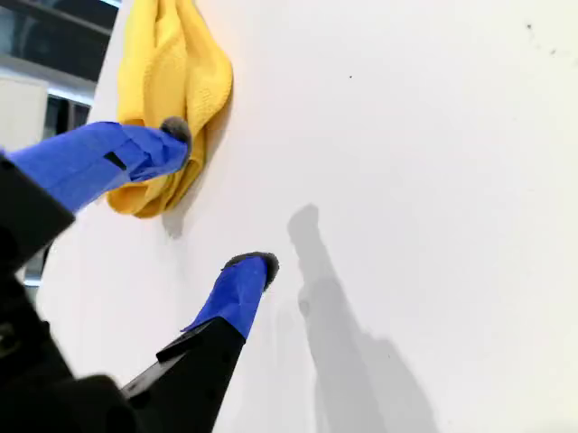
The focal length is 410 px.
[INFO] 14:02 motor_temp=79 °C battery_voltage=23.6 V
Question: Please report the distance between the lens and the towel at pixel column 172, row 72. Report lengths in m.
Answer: 0.268 meters

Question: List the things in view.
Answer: A yellow cloth, a white surface and a black gripper with blue-wrapped fingers are in view.

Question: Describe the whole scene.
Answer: A black gripper with blue-wrapped fingers and dark tips reaches in from the left over a plain white surface. A crumpled yellow cloth lies near the upper finger, and a grey shadow falls across the surface. Some dark and pale background shapes show beyond the edge at the left.

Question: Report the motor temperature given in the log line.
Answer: The motor temperature is 79 °C.

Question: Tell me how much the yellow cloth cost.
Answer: Can't tell from the photo.

